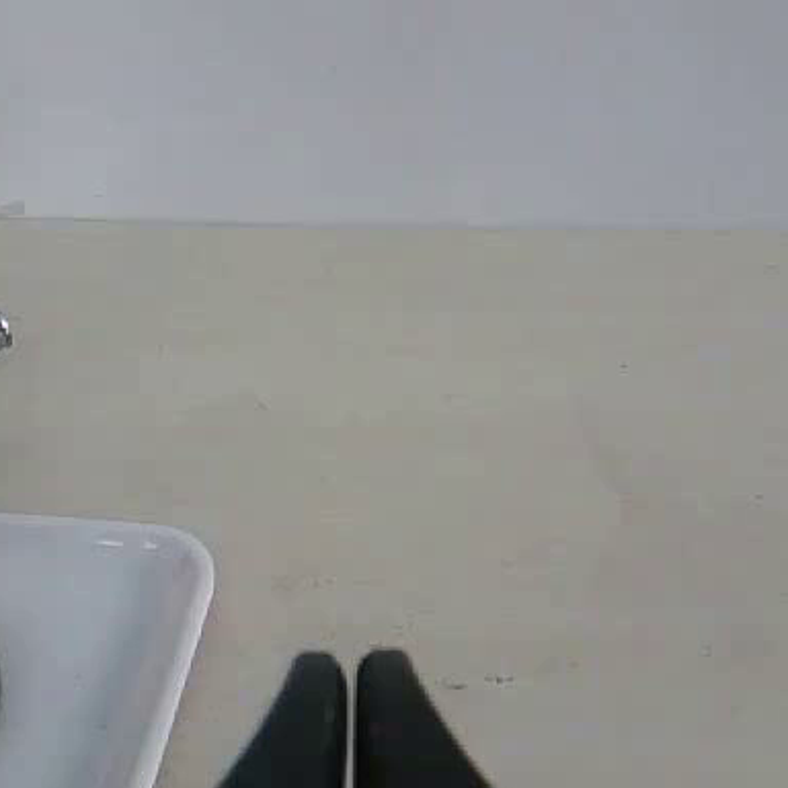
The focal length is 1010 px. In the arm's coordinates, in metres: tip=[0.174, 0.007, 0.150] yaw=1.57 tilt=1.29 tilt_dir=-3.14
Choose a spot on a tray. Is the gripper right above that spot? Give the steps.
Tray: pixel (105, 680)
Spot straight below the gripper: below the picture
Offset right in the picture ≈ -0.083 m
Offset up in the picture ≈ 0.145 m
Picture right, in the arm's axes = (cos(yaw), sin(yaw)) = (cos(1.57), sin(1.57)) = (0.001, 1.000)
Picture up, in the arm's axes = (-sin(yaw), cos(yaw)) = (-1.000, 0.001)
Move = offset right · picture right + offset up · picture up = -0.083 · (0.001, 1.000) + 0.145 · (-1.000, 0.001) = (-0.145, -0.083) m
Goal = tip + move = (0.174, 0.007) + (-0.145, -0.083) = (0.029, -0.076) m
Distance to move = √((-0.145)² + (-0.083)²) = 0.167 m
Lined up (within 0.02 m)? 0.167 ≥ 0.02, so no
